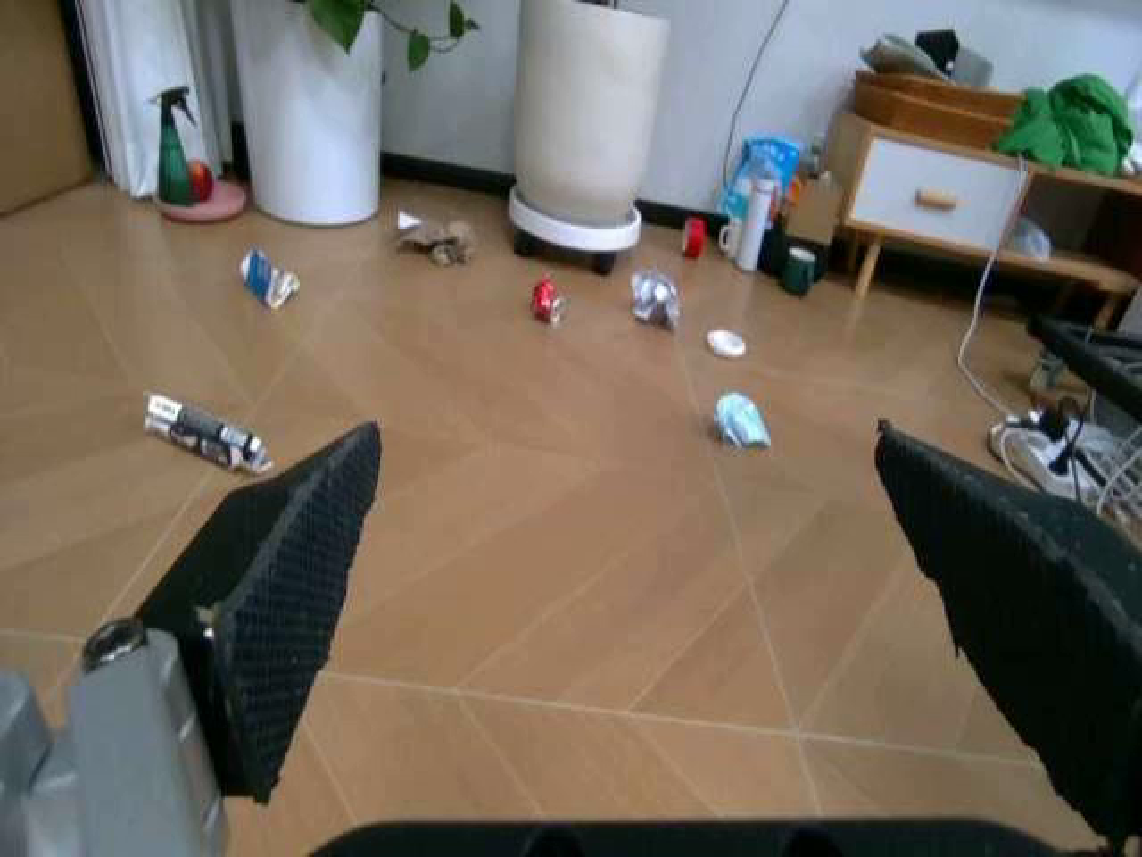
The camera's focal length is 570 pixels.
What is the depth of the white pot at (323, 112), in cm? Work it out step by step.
True span ≈ 34.5 cm
Endpoints: (243, 112), (380, 112)
Span in the image = 380 - 243 = 137 px
Distance from the camera = focal length * true span / span in the image = 570 * 34.5 / 137 = 143.5 cm
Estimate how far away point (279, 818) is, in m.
0.525
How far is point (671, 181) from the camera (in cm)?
200.4
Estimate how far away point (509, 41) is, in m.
1.846
